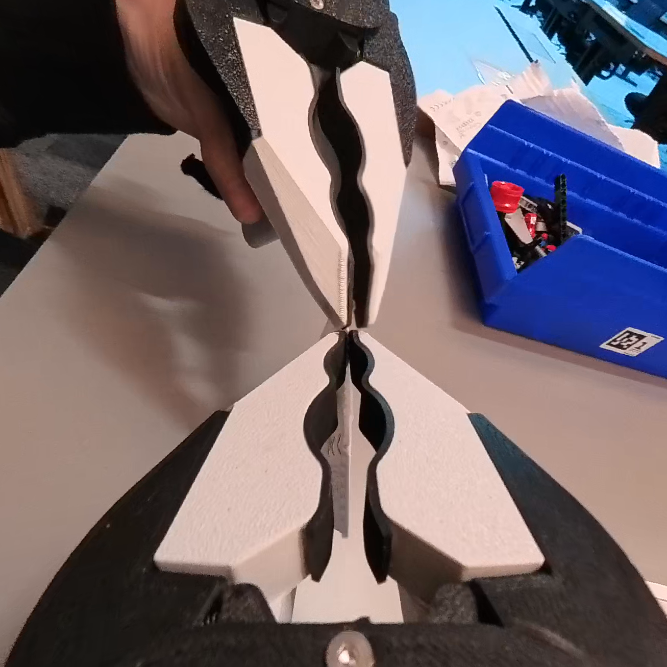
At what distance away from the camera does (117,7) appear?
189 millimetres

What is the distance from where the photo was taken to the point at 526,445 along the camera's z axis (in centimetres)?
27.4

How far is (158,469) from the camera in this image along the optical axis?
79 mm

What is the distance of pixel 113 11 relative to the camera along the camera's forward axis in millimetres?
189

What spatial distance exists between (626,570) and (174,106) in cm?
22.4

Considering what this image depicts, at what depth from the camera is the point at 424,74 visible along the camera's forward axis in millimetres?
643

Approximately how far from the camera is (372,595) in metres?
0.183

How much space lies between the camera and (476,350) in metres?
0.321

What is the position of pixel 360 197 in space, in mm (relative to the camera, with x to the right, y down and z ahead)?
(10, -47, 150)

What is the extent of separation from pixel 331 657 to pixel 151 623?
25 mm

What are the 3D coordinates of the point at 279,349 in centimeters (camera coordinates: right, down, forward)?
(-3.3, 1.2, 25.8)

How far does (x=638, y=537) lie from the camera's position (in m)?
0.254

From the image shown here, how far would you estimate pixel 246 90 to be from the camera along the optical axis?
0.450 ft

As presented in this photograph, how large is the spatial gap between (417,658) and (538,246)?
1.313ft

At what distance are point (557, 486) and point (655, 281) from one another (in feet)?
0.948

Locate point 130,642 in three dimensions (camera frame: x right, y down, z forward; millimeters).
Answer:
(-27, 41, 51)
